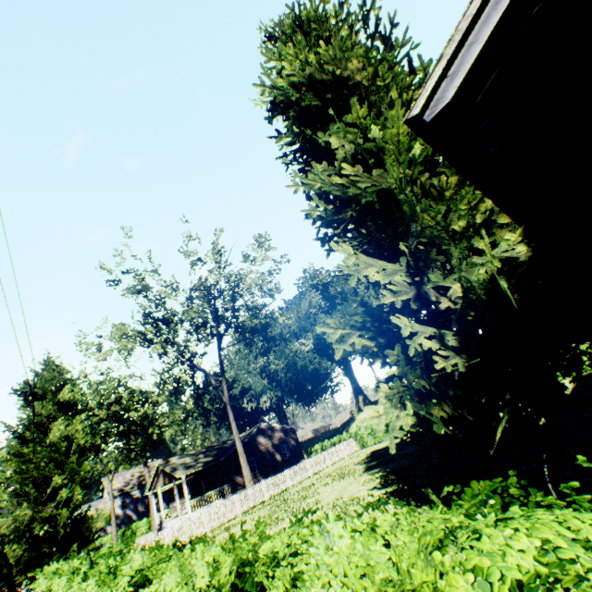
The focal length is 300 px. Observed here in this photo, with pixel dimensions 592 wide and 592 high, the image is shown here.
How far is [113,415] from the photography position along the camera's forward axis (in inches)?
1861

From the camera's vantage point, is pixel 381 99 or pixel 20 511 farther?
pixel 20 511

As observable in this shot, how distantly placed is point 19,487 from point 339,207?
2742 cm

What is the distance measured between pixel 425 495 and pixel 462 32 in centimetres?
1125

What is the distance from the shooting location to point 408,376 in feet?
19.8

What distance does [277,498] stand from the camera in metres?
22.2

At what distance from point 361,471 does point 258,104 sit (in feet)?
70.3

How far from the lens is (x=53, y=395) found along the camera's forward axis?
75.8ft

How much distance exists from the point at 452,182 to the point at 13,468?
3126 centimetres

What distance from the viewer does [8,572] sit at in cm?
1775

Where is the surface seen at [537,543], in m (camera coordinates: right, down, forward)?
(0.98, 1.00, 1.20)

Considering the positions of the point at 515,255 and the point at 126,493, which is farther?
the point at 126,493

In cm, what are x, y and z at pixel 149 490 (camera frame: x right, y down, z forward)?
(-1729, 2296, 3491)

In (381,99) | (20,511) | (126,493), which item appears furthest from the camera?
(126,493)

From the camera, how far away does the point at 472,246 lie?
7.76 m

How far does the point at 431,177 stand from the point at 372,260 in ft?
11.0

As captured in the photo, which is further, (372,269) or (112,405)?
(112,405)

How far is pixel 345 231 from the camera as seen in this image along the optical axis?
1029 centimetres

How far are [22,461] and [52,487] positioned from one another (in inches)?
107

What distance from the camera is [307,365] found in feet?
144

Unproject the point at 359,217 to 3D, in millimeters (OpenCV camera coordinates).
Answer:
(1895, -2337, 8852)

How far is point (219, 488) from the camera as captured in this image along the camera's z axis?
3334cm

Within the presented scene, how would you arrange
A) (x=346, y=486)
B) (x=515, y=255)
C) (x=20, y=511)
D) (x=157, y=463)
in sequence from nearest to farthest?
(x=515, y=255) → (x=346, y=486) → (x=20, y=511) → (x=157, y=463)
